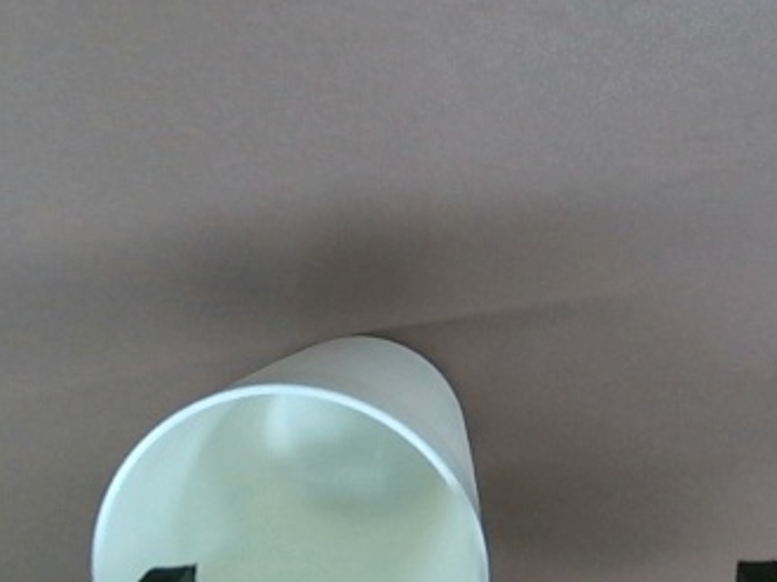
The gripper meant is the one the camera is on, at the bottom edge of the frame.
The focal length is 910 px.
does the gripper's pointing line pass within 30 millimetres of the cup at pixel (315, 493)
Nope.
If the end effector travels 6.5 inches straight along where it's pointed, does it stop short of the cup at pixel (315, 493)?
Nope.
